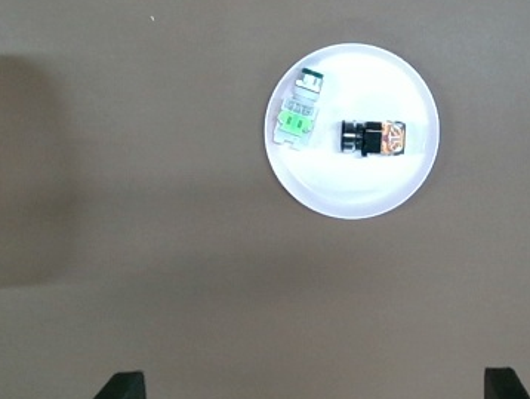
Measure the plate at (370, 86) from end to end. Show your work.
Actual size ~ 18.6 cm
Endpoints: (351, 43), (351, 218)
Apparent size = 218 - 43 = 175 px
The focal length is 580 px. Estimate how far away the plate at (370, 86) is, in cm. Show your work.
Distance = focal length * actual size / apparent size = 580 * 18.6 / 175 = 61.6 cm
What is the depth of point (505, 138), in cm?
62.2
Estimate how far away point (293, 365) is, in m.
0.653
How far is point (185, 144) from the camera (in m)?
0.628
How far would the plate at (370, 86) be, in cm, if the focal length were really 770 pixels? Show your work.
Distance = focal length * actual size / apparent size = 770 * 18.6 / 175 = 81.8 cm
